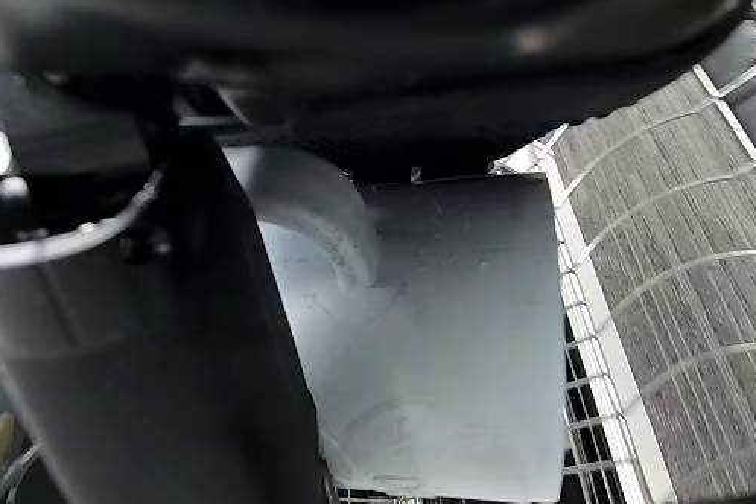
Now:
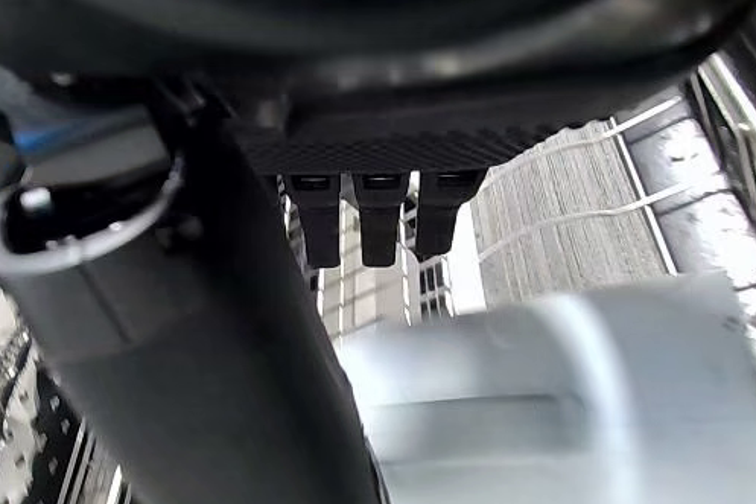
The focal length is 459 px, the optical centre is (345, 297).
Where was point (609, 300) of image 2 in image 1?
[743, 270]
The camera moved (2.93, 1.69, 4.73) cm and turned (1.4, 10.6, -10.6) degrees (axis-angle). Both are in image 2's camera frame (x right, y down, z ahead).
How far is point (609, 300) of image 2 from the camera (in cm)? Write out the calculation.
Match in image 1: (743, 270)
Lens distortion: small
Corrected for the turn = (743, 270) rotated by (-1.4, -10.6, 10.6) degrees = (612, 341)
Shift in y = 341 - 300 = 41 px
Pixels from centre = 341 - 297 = 44 px
Depth = (focal length * move down - pixels from centre * move ahead) / shift = (459 * 1.69 - 44 * 4.73) / 41 = (775.71 - 208.12) / 41 = 567.59 / 41 = 13.8 cm
